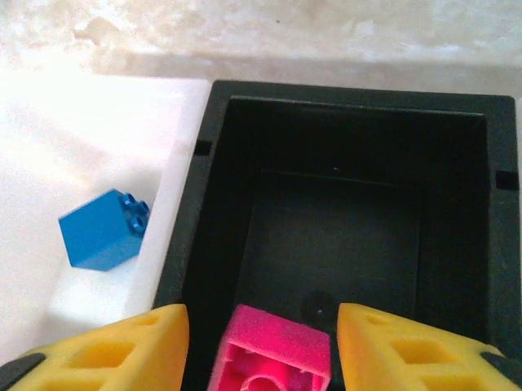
Say the blue brick at pixel [102, 232] is blown leftward. Does it drift toward the middle or the edge of the image? The edge
Quick one, camera's view: which side of the blue brick at pixel [102, 232] is farther from the gripper, right or left? Left
